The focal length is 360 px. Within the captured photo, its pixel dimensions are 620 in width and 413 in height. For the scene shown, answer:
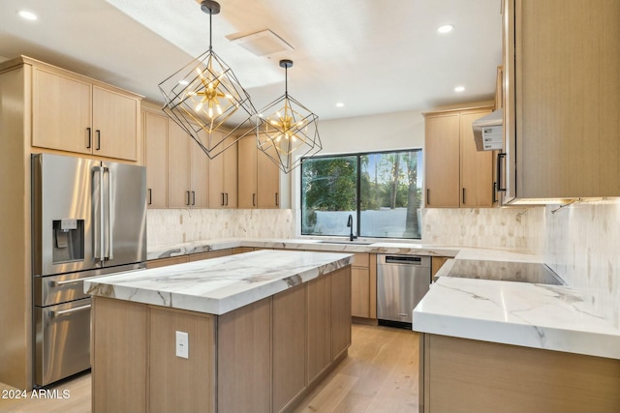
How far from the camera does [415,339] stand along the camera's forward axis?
12.0 feet

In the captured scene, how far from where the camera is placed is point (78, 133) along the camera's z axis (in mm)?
2992

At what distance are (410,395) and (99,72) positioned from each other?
12.4 ft

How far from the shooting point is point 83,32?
254 centimetres

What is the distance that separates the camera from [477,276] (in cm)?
228

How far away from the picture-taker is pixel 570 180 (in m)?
0.99

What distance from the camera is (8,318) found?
8.99 ft

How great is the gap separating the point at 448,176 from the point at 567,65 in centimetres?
322

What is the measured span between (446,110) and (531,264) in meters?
2.05

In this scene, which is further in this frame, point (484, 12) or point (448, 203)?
point (448, 203)

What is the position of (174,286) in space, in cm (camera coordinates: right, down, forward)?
(-68, 40, 179)

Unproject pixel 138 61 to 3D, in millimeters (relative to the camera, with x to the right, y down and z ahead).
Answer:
(-1473, -1244, 3061)

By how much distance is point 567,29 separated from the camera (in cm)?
102

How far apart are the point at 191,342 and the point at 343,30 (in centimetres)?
222

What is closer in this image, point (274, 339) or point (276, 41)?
point (274, 339)

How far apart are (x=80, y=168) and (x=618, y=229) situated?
3341 millimetres

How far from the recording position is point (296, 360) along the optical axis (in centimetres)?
228

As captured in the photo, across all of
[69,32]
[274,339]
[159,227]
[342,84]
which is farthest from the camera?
[159,227]

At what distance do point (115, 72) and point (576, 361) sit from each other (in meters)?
3.82

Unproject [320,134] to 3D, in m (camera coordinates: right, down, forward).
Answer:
(0.15, -1.03, 5.16)

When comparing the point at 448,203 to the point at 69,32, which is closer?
the point at 69,32

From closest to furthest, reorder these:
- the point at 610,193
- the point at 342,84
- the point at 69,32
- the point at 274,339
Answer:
the point at 610,193, the point at 274,339, the point at 69,32, the point at 342,84

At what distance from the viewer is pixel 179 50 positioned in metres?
2.88
